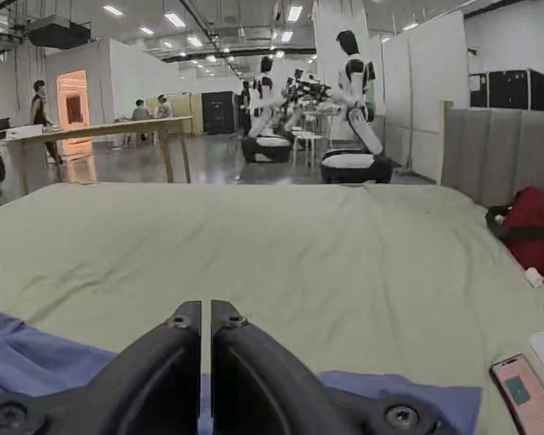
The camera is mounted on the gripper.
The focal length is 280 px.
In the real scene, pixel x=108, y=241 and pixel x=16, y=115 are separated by 8.2 metres, point to point.
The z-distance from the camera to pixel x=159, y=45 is 7.0 metres.
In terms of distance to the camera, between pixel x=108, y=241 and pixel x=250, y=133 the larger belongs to pixel x=250, y=133.
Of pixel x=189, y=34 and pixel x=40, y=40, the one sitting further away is pixel x=189, y=34.
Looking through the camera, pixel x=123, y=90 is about 6.1 metres away.
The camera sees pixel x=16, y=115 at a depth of 4.9 metres.
